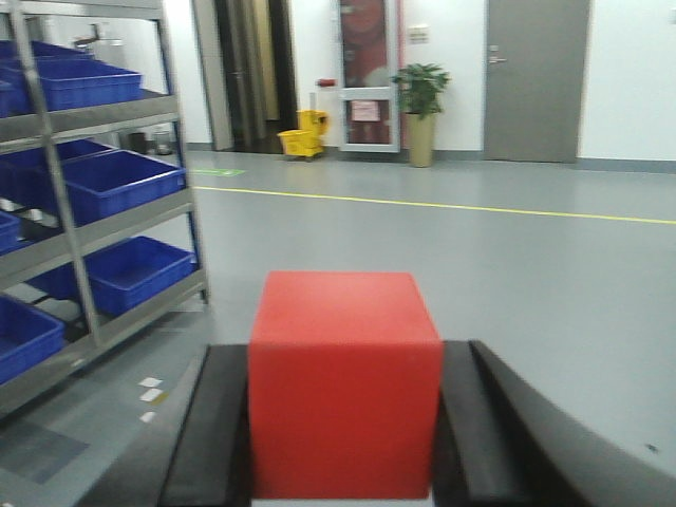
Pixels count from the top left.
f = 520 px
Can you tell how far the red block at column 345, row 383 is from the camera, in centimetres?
about 9.0 centimetres

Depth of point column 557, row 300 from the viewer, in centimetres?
about 228.3 centimetres

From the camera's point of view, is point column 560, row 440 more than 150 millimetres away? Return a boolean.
false

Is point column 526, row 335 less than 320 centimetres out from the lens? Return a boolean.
true

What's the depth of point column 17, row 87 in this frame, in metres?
about 1.607 metres

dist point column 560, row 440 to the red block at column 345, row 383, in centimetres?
about 3.4 centimetres

